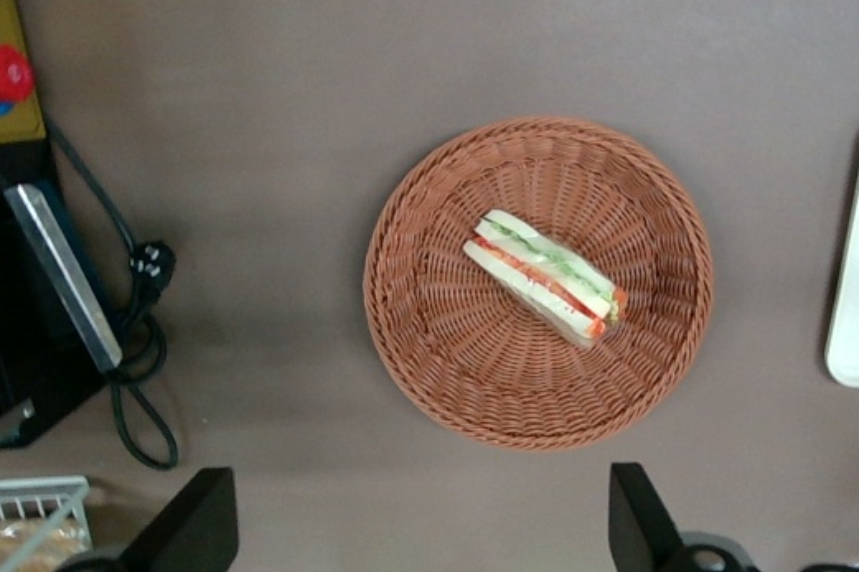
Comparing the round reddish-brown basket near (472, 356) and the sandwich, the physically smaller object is the sandwich.
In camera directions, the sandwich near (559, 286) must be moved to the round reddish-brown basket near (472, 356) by 7 centimeters left, 7 centimeters down and 12 centimeters forward.
